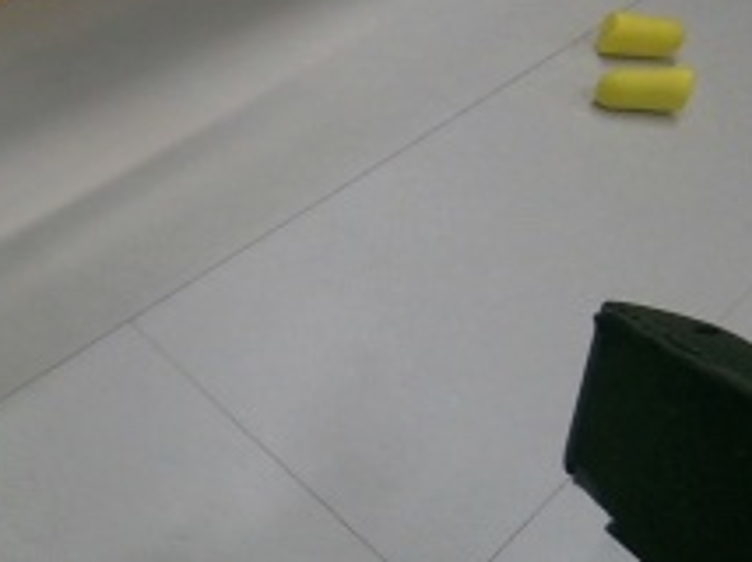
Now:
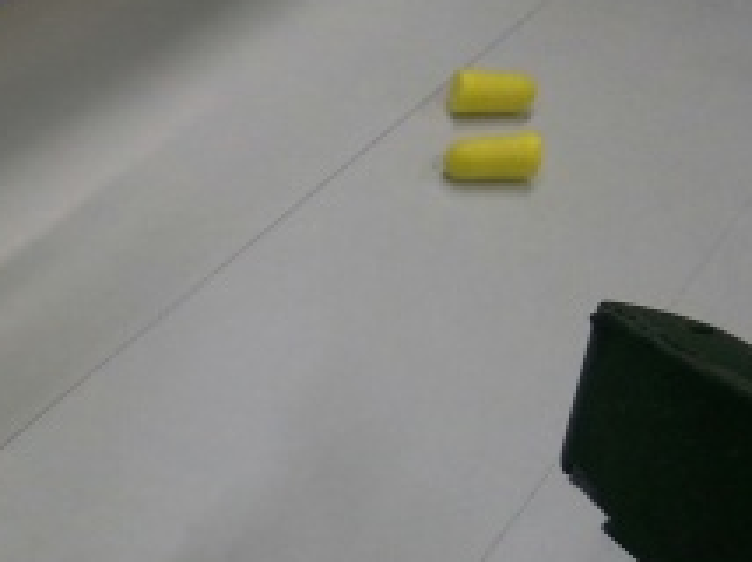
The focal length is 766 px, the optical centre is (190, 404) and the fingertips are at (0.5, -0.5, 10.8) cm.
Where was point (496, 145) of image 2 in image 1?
[648, 77]
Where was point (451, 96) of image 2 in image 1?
[600, 38]
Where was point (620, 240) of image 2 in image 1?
out of view
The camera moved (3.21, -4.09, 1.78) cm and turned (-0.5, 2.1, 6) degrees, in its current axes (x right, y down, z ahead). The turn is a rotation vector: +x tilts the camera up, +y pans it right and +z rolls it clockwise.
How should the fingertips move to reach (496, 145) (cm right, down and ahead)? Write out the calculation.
Same point in image 1: (648, 77)
Lens distortion: small
Corrected for the turn = (648, 77) rotated by (0.5, -2.1, -6) degrees = (576, 32)
Disparity in y = 32 − 145 = -113 px
Pixels from centre = 32 − 404 = -372 px
Depth = (focal length × move down − pixels from centre × move ahead) ÷ disparity = (766 × (-4.09) − (-372) × 1.78) ÷ (-113) = (-3132.94 − (-662.16)) ÷ (-113) = -2470.78 ÷ (-113) = 21.9 cm
Right of the camera = (x − centre x) × depth ÷ focal length = (496 − 190) × 21.9 ÷ 766 = 8.7 cm
Down from the camera = (y − centre y) × depth ÷ focal length = (145 − 404) × 21.9 ÷ 766 = -7.4 cm
From the fingertips = (right, down, depth) − fingertips = (8.7, -7.4, 21.9) − (0.5, -0.5, 10.8) = (8.2, -6.9, 11.1) cm
If I closed now, would that point be between the fingertips? no
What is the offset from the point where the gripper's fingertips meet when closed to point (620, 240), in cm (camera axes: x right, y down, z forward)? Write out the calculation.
Same point in image 1: out of view, so can't triangulate
Depth ≈ 20.4 cm
Right of the camera ≈ 11.6 cm
Down from the camera ≈ -4.4 cm
From the fingertips = (right, down, depth) − fingertips = (11.6, -4.4, 20.4) − (0.5, -0.5, 10.8) = (11.1, -3.9, 9.6) cm
If I closed now, would that point be between the fingertips? no
